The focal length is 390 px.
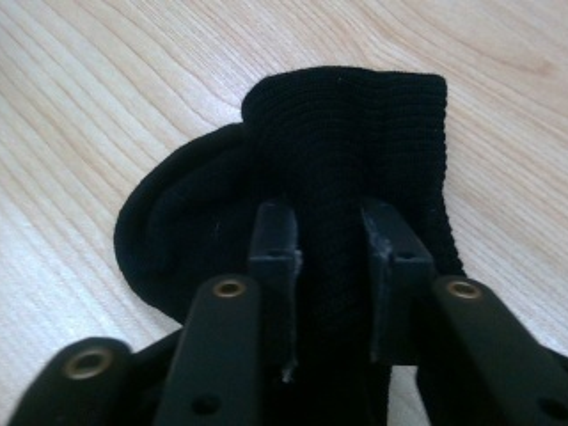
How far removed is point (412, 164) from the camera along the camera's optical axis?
0.306ft

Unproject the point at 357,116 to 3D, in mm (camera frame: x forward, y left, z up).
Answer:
(94, -18, 24)

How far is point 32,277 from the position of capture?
113mm

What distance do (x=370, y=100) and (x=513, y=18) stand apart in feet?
0.345

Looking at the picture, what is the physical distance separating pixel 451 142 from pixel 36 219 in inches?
5.43

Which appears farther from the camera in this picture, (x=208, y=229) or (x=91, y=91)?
(x=91, y=91)

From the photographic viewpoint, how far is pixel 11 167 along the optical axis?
12.7 centimetres

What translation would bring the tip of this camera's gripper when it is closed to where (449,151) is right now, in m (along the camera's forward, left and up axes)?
(0.018, -0.047, 0.027)

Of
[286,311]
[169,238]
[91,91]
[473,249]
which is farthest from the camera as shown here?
[91,91]

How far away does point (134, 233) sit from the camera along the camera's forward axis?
96 mm

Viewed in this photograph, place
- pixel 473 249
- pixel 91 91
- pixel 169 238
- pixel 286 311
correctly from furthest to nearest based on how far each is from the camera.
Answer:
1. pixel 91 91
2. pixel 473 249
3. pixel 169 238
4. pixel 286 311

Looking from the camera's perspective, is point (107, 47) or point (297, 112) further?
point (107, 47)

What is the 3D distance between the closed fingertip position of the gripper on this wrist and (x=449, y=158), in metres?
0.055

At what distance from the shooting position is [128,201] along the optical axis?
0.099 metres

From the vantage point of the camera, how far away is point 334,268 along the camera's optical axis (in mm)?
84

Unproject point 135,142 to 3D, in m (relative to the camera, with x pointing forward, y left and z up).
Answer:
(0.131, 0.050, 0.024)

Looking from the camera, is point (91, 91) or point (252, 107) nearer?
point (252, 107)

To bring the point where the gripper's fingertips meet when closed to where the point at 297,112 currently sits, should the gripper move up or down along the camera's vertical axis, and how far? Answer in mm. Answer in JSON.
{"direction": "up", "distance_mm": 30}

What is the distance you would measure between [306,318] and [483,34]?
0.450ft

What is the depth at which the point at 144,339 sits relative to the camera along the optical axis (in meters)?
0.095

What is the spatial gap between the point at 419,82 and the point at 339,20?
0.235 ft

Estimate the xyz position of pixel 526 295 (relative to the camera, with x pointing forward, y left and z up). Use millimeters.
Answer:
(113, -71, -24)

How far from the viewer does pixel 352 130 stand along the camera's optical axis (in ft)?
0.301

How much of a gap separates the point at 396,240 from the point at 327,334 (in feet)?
0.081

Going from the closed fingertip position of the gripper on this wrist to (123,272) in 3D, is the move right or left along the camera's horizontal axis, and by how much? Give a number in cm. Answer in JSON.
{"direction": "left", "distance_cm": 5.3}

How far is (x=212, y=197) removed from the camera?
0.095 m
